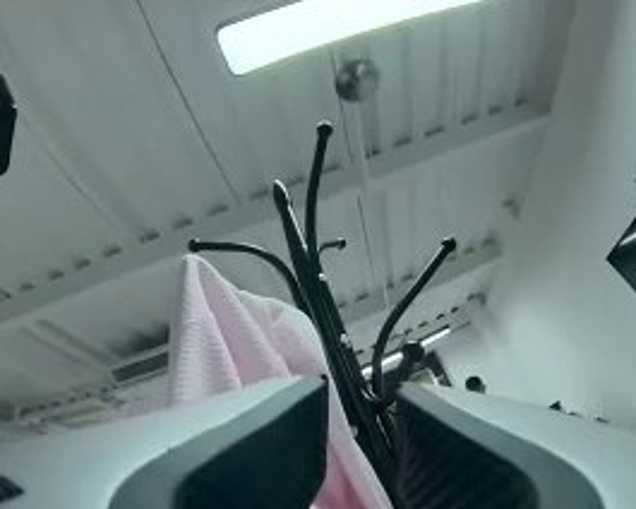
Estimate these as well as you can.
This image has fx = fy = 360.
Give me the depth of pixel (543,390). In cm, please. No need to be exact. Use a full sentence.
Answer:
Pixel (543,390) lies at roughly 370 cm from the camera.
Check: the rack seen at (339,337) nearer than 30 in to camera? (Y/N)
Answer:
Y
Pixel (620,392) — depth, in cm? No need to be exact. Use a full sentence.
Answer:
Seen from the camera, pixel (620,392) lies at a depth of 234 cm.
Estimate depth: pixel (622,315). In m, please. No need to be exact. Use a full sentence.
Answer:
Along the camera's viewing axis, pixel (622,315) is 2.08 m out.
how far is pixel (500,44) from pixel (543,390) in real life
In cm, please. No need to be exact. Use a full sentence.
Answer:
The segment joining pixel (543,390) and pixel (500,44) has a length of 383 cm.
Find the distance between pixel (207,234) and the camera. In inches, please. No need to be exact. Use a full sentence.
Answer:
Looking through the camera, pixel (207,234) is about 85 in away.
